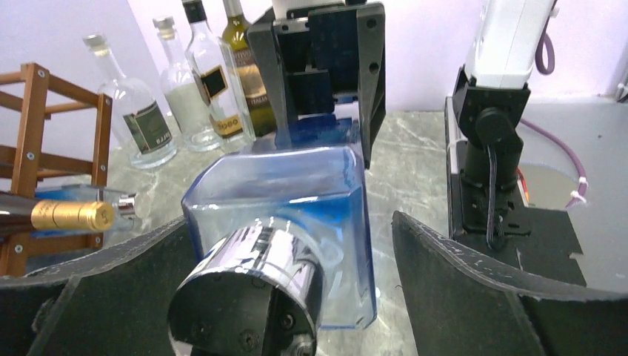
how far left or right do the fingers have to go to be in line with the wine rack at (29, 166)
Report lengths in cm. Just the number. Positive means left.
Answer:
+32.1
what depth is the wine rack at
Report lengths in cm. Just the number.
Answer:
36.3
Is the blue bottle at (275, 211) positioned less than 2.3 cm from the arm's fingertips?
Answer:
No
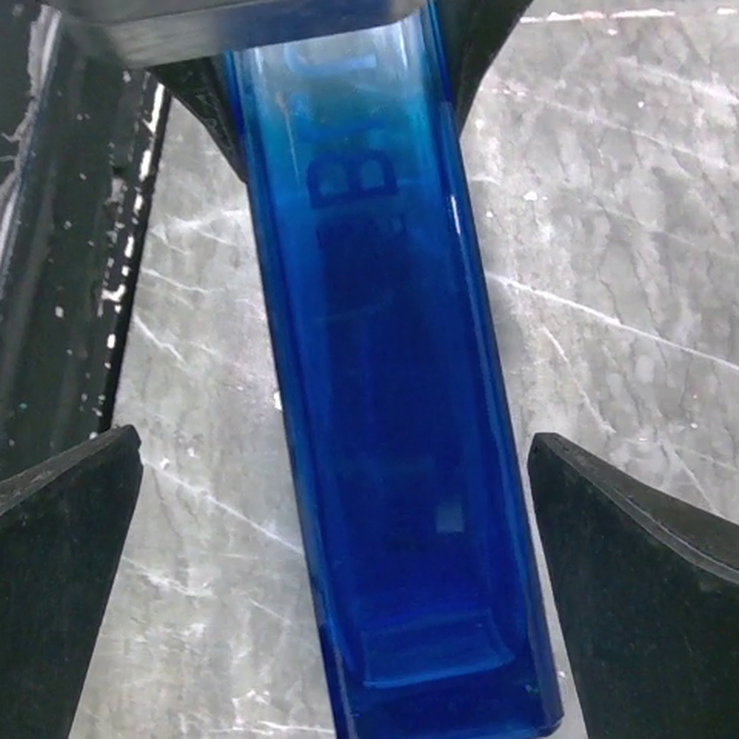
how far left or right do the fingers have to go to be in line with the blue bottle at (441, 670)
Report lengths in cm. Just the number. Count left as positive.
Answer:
-2.6
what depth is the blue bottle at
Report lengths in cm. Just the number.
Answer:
15.5
